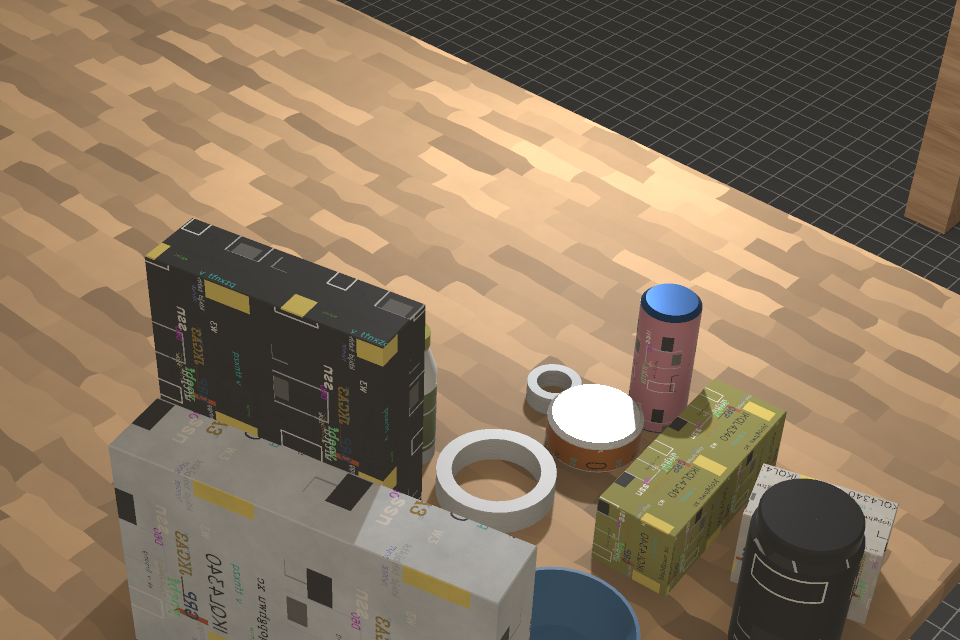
In camera coordinates, the jar located at (799, 564) has a depth of 3.7 ft.
In the real scene, the can located at (665, 353) and the jar located at (799, 564) are separated by 0.9 ft, point to point.
The point at (840, 185) appears at a camera distance of 9.4 ft.
Between the point at (18, 622) and the point at (834, 509), the distance is 2.1 ft.
The photo places the can located at (665, 353) at a depth of 4.5 ft.
